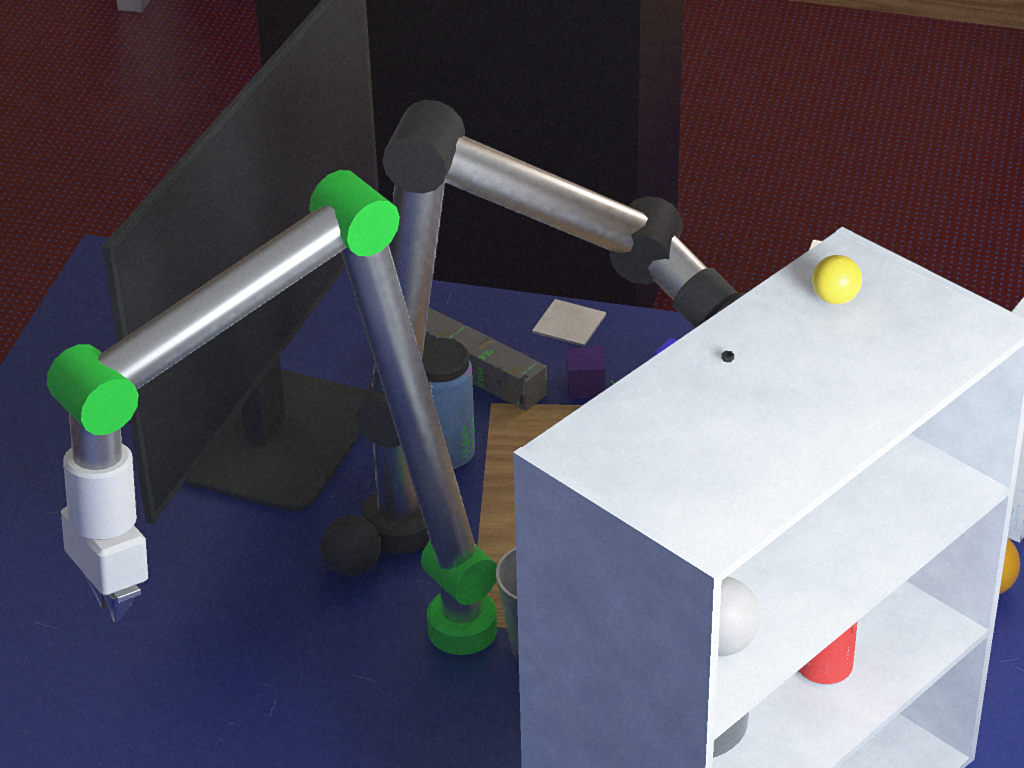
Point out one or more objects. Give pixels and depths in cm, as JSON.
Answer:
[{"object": "cube", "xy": [585, 372], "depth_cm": 283.8}, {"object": "monitor", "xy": [215, 229], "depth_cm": 251.4}]

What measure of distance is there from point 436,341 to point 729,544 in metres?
0.90

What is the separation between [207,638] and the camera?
256.8cm

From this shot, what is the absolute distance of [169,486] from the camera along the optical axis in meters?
2.55

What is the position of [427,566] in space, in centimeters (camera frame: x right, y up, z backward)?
(-8.7, -18.9, -250.2)

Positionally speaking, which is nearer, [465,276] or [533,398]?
[533,398]

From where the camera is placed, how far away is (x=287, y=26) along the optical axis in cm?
392.5

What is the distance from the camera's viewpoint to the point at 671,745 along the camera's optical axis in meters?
1.99

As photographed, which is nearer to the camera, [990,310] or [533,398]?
[990,310]

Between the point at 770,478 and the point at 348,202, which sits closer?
the point at 770,478

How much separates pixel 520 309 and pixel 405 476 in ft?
1.48

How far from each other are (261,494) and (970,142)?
2373 millimetres

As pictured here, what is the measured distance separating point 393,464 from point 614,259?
0.33 m

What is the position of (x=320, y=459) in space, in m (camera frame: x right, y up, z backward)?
(-0.219, -0.086, -2.772)

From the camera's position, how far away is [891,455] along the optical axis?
87.19 inches

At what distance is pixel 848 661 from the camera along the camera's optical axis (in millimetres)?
2227

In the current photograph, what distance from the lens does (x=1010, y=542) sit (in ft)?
8.44

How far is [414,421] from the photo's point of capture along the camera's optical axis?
7.597 feet
